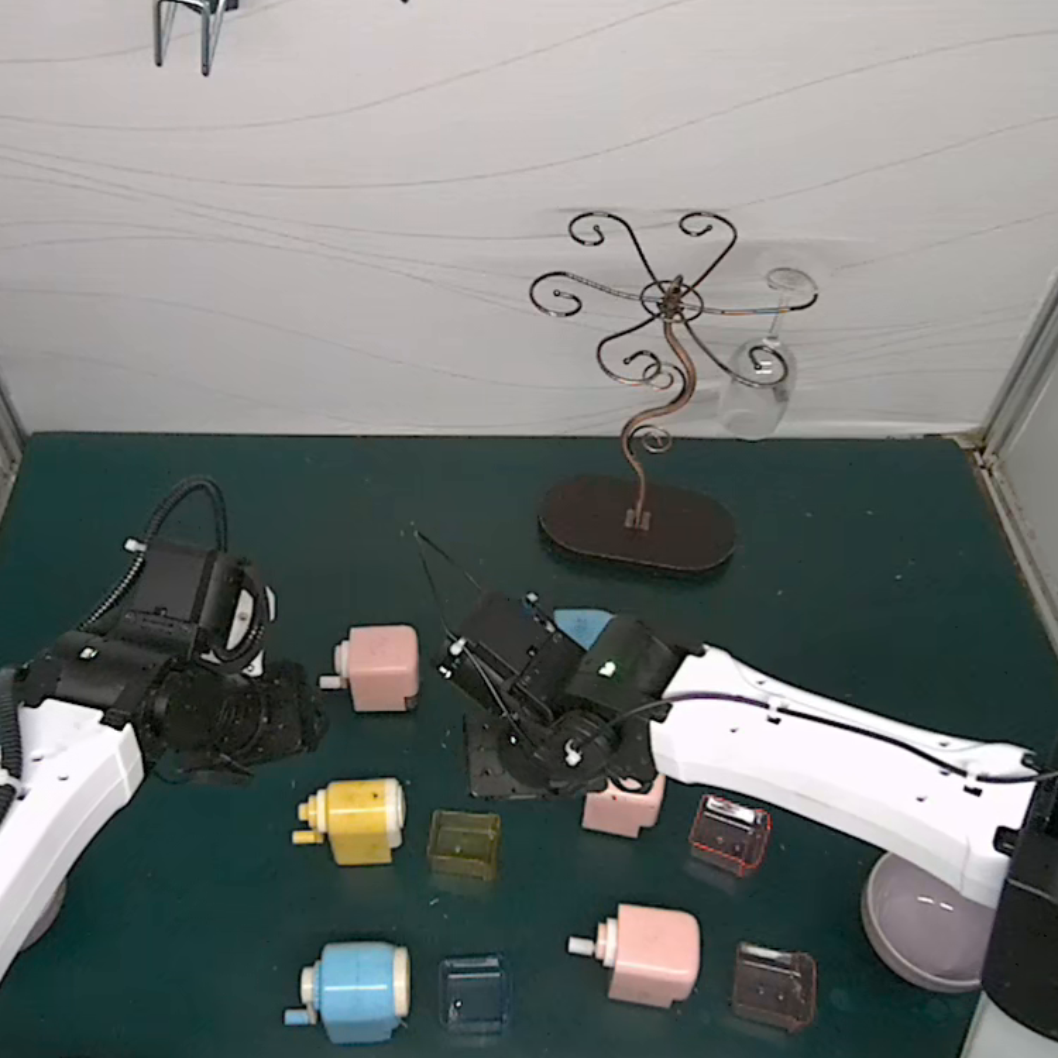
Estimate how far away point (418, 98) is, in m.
0.94
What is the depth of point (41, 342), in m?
1.16
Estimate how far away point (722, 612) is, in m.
1.10
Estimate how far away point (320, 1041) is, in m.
0.80
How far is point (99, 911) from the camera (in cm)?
87.8
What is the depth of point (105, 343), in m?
1.16
